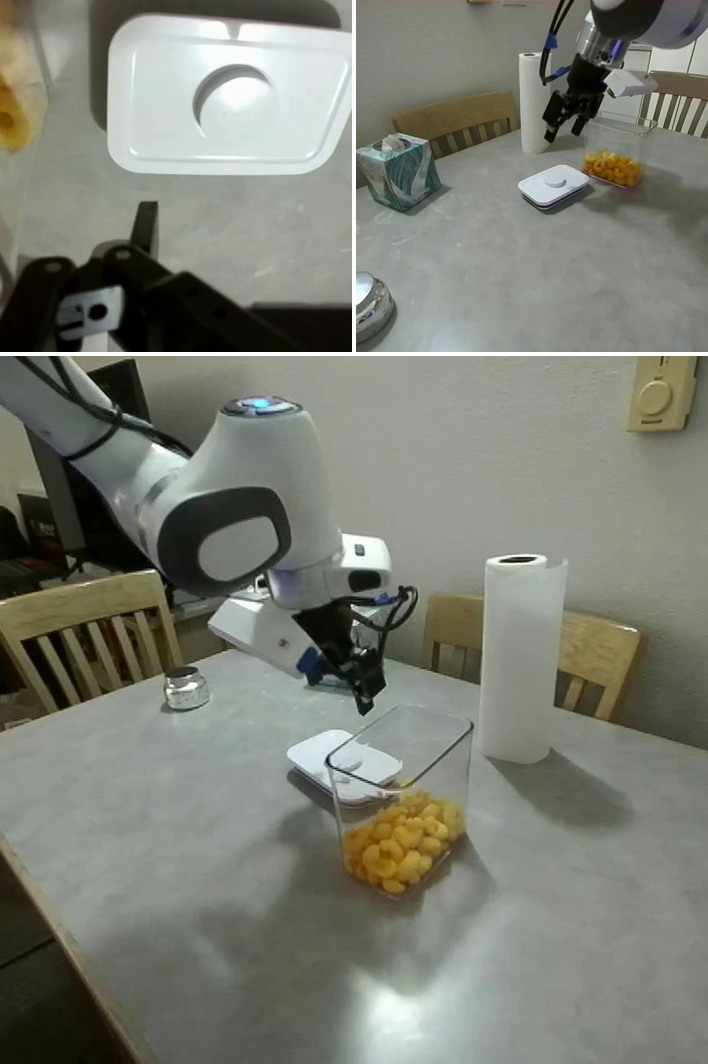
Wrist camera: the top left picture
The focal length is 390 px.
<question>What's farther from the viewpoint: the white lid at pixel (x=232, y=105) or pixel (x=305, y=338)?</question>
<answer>I'd go with the white lid at pixel (x=232, y=105).</answer>
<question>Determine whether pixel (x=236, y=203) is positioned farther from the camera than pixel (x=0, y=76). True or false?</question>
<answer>true</answer>
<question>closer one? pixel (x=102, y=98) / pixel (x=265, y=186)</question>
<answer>The closer one is pixel (x=102, y=98).</answer>
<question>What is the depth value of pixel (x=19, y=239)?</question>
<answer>I'd estimate 337 mm.</answer>
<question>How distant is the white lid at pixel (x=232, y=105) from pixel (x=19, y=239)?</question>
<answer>They're about 211 mm apart.</answer>
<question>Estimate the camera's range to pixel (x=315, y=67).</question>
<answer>Looks like 248 mm.</answer>
